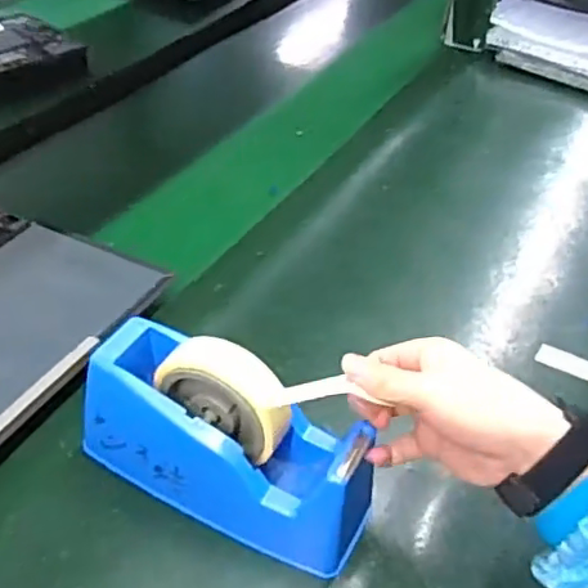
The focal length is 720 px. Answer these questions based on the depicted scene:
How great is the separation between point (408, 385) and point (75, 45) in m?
0.766

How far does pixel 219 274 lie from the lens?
68.5 centimetres

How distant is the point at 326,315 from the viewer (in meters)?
0.689

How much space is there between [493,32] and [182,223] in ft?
2.070

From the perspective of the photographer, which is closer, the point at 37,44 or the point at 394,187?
the point at 394,187

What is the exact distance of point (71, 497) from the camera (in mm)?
509

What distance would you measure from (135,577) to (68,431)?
0.119m

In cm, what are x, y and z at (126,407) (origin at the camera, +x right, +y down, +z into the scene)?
(-10.8, 7.4, 48.0)

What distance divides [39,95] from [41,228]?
1.193ft

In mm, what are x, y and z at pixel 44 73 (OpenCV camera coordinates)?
(-323, -287, 955)

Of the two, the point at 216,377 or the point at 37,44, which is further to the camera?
the point at 37,44

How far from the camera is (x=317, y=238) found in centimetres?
74.9

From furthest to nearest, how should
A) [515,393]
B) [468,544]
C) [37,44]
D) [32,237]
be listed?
[37,44], [32,237], [468,544], [515,393]

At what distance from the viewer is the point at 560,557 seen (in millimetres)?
383

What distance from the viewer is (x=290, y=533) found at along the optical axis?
48.6 cm

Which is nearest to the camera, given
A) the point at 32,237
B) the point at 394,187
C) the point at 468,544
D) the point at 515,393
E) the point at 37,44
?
the point at 515,393

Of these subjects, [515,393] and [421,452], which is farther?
[421,452]

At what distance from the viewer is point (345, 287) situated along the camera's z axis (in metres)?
0.720

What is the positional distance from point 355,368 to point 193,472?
0.445 ft

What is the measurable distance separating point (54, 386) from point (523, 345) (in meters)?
0.402

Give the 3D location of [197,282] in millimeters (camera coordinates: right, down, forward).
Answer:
(-88, -11, 671)

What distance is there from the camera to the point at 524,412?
0.393 metres

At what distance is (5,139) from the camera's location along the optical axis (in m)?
0.828
